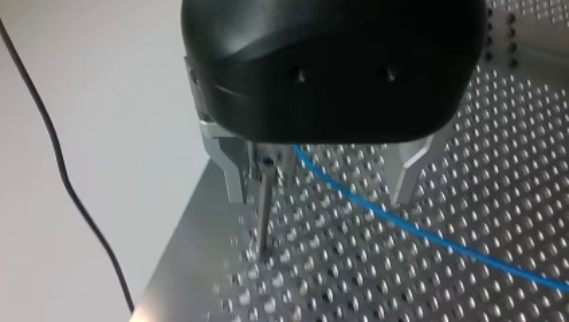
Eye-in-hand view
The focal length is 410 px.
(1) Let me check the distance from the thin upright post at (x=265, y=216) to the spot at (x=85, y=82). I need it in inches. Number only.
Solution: 11.2
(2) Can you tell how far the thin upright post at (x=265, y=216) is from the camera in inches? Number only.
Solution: 11.0
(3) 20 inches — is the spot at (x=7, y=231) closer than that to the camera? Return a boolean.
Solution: True
